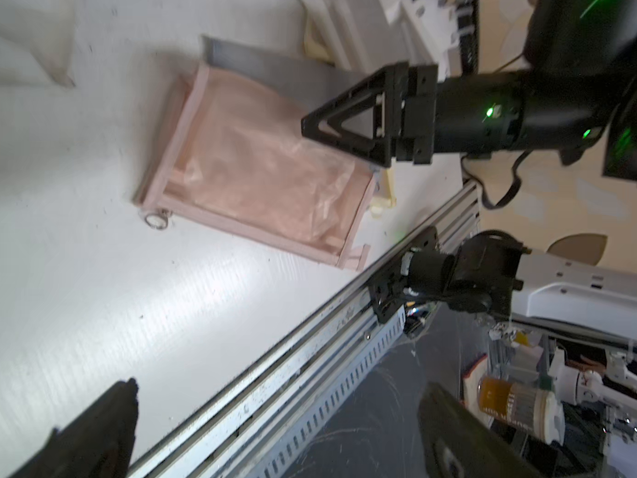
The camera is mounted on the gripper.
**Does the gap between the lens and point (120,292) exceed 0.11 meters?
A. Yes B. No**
A.

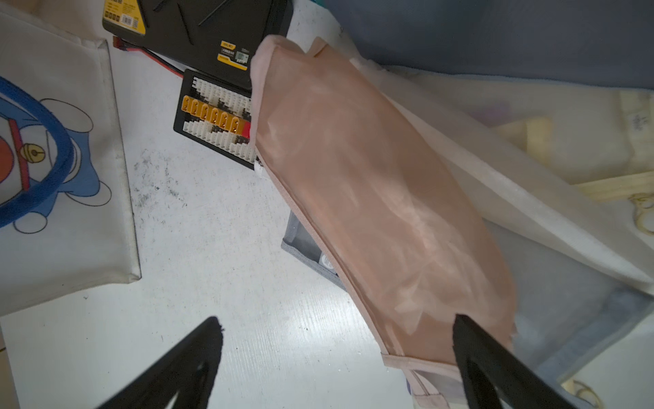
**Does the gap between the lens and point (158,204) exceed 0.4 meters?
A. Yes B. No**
B.

